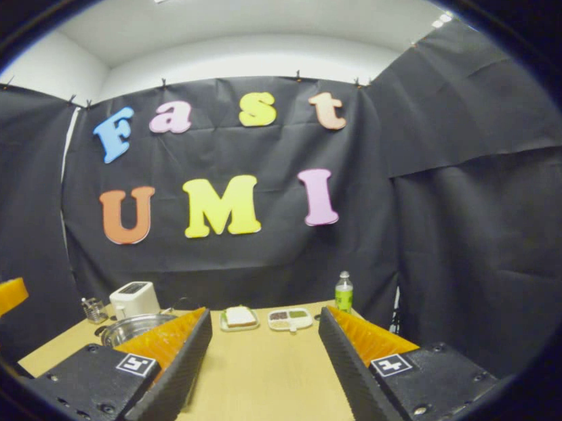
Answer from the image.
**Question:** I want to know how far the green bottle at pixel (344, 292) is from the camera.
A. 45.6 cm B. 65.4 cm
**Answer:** B. 65.4 cm

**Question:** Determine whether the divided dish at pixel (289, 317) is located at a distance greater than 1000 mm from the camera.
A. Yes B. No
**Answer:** B. No

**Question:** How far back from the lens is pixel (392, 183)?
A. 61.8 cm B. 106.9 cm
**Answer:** B. 106.9 cm

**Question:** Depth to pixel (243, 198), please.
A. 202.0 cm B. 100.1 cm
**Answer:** B. 100.1 cm

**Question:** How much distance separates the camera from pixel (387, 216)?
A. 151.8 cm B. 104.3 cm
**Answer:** B. 104.3 cm

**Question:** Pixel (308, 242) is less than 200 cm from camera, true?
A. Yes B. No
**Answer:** A. Yes

